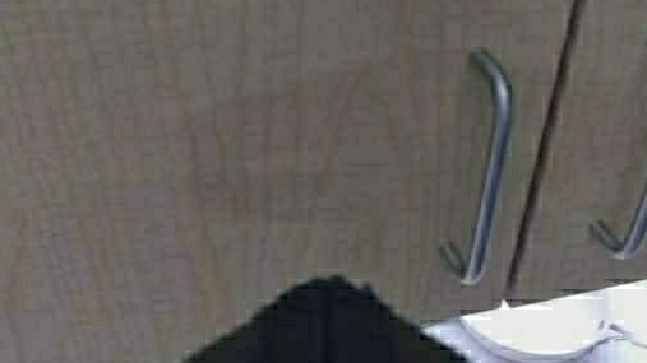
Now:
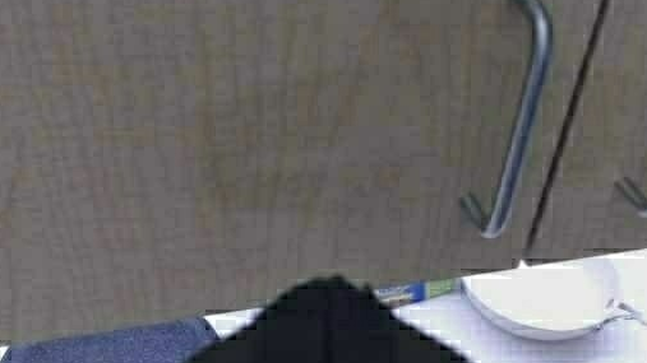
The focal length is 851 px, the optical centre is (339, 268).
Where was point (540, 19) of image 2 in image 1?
[500, 82]
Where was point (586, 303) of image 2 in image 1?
[576, 325]
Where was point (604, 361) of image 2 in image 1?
out of view
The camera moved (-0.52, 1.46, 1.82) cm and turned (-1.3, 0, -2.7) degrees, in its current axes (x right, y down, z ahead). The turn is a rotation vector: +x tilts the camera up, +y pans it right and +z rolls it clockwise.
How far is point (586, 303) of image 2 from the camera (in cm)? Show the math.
Match in image 1: (576, 325)
Lens distortion: small
Corrected for the turn = (576, 325) rotated by (1.3, 0, 2.7) degrees = (573, 317)
Parallax in y = 317 - 303 = 14 px
Pixels from centre = 317 - 268 = 49 px
Depth = (focal length × move down - pixels from centre × move ahead) / parallax = (851 × 1.46 - 49 × 1.82) / 14 = (1242.46 - 89.18) / 14 = 1153.28 / 14 = 82.4 cm
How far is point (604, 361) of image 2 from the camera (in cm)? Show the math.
Match in image 1: out of view, so can't triangulate
Depth ≈ 79.4 cm
